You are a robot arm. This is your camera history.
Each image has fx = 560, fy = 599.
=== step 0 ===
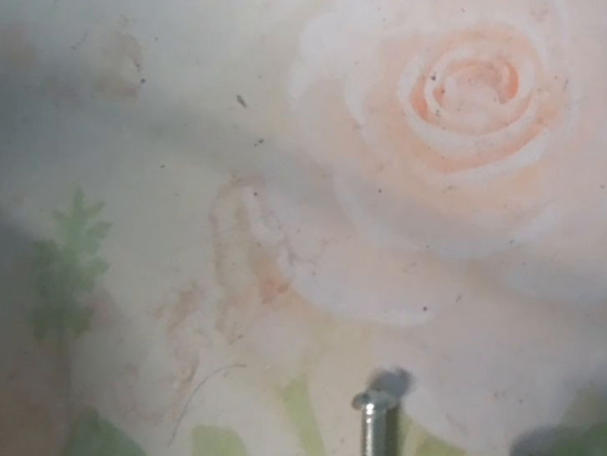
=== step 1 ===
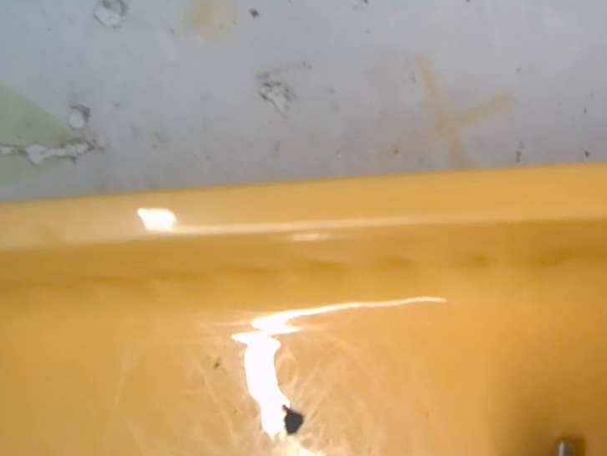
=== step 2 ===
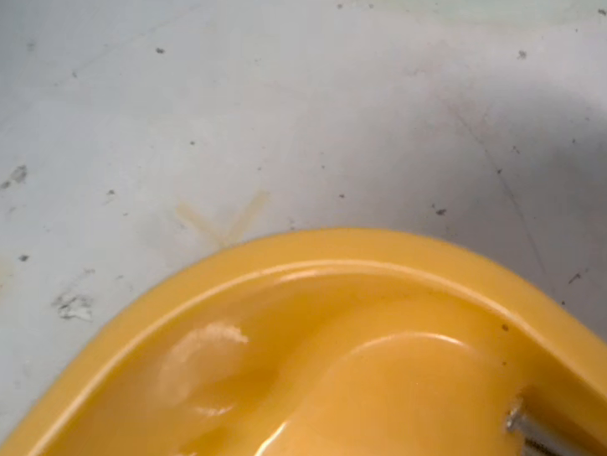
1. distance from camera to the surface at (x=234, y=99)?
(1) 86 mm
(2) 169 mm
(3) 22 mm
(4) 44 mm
(2)
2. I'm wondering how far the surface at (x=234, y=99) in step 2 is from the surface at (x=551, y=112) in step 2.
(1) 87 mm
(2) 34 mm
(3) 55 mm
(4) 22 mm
(1)
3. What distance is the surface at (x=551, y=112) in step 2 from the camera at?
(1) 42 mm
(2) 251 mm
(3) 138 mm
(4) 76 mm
(3)
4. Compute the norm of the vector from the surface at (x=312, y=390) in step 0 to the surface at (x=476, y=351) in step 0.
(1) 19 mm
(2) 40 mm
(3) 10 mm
(2)
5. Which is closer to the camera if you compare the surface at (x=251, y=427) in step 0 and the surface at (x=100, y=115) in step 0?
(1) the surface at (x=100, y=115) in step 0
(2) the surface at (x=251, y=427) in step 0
(2)
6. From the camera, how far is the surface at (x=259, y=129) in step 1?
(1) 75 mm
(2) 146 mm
(2)
